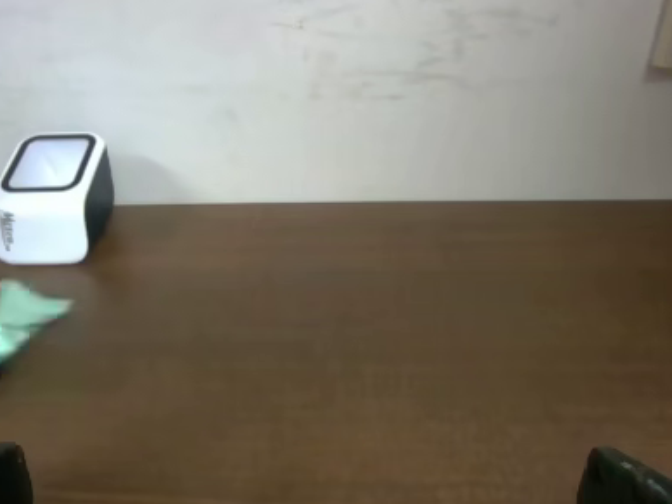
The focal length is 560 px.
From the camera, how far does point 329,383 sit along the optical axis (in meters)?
0.367

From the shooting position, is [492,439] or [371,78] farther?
[371,78]

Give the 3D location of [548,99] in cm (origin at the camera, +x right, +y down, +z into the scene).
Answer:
(21.7, -15.7, 59.6)

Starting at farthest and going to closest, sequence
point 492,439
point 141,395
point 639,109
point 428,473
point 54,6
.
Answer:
point 639,109, point 54,6, point 141,395, point 492,439, point 428,473

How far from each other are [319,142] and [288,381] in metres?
0.314

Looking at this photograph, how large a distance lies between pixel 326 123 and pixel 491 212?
0.200 metres

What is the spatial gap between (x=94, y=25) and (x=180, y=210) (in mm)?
203

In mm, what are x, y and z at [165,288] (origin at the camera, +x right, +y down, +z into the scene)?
(-146, 31, 470)

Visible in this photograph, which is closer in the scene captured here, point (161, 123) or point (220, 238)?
point (220, 238)

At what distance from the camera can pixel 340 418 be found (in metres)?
0.340

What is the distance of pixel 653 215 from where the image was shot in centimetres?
61.3

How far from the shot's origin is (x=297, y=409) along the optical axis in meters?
0.345

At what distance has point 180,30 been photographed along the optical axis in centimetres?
55.0

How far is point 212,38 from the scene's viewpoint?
55.5cm

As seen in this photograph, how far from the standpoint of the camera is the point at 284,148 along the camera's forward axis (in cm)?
60.9

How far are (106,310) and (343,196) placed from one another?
0.973ft

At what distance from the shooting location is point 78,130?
0.589m

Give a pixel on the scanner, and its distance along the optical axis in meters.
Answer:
(49,200), 0.483 meters
